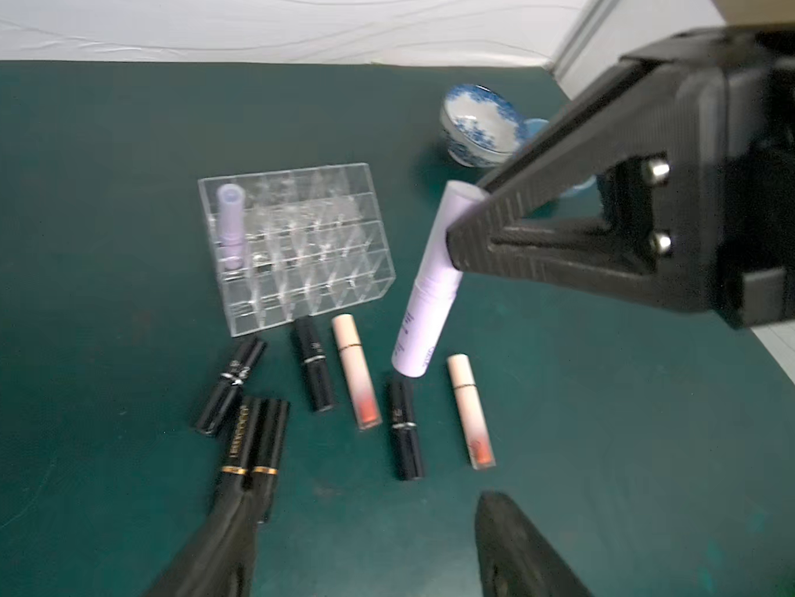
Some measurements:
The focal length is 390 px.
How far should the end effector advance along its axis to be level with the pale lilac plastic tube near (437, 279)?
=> About 74 millimeters.
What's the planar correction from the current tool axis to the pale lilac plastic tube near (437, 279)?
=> It's 27 millimeters to the right and 25 millimeters up.
